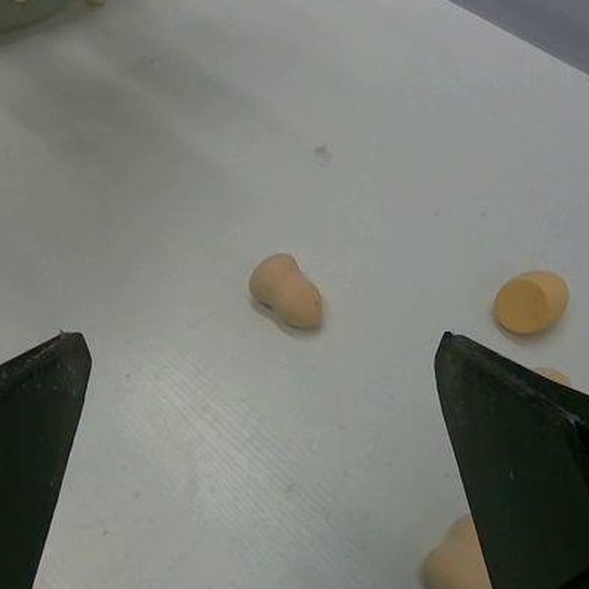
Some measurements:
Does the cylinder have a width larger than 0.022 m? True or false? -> true
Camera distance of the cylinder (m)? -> 0.39 m or so.
